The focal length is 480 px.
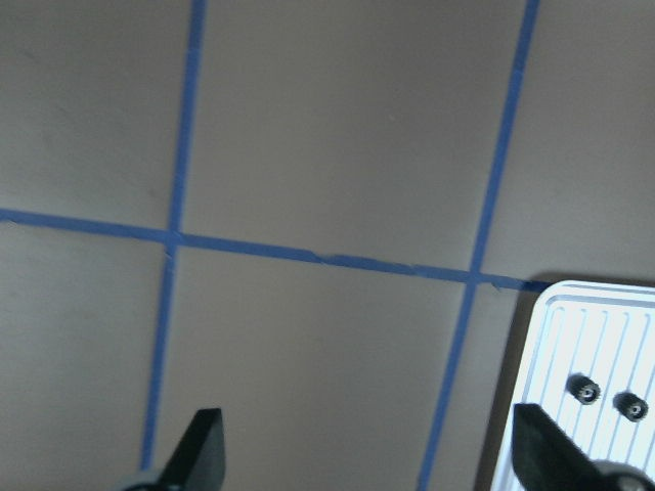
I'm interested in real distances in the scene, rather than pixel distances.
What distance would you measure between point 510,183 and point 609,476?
0.984 ft

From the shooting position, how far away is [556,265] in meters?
0.393

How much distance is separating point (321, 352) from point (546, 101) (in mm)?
264

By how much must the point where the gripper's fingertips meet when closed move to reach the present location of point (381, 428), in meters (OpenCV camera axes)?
(0.033, 0.100, 0.251)

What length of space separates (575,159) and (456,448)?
0.870 ft

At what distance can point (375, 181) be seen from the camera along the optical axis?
366mm

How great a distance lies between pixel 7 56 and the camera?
0.326 metres

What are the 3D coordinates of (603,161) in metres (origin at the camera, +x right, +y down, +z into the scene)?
(0.218, -0.068, 0.379)

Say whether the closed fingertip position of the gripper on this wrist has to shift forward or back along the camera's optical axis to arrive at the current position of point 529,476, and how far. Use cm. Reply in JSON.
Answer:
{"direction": "back", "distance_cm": 2.7}

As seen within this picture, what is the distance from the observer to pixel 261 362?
389mm

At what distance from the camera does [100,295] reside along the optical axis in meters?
0.366

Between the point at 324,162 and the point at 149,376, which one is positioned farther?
the point at 149,376

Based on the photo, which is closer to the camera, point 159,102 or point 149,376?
point 159,102

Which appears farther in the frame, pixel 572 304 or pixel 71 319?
pixel 572 304

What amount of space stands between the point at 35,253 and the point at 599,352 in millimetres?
465

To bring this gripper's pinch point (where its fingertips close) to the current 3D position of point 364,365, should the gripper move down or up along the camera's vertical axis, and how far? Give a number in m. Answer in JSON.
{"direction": "down", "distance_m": 0.043}

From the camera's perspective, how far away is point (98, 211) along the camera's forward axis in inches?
13.87

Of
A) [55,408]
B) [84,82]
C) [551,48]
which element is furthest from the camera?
[55,408]

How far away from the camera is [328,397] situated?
401 millimetres

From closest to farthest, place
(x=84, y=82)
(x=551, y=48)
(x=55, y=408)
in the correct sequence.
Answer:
(x=84, y=82) < (x=551, y=48) < (x=55, y=408)

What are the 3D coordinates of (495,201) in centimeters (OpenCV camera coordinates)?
(13.2, -3.5, 37.8)

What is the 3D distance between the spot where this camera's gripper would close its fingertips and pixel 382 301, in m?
0.230

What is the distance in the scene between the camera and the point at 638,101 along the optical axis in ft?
1.218

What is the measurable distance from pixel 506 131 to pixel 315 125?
0.483 feet

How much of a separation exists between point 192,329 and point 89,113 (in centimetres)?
17.7

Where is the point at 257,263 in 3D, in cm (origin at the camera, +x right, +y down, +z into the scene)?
(-5.6, 1.4, 37.1)

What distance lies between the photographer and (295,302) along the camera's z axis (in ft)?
1.249
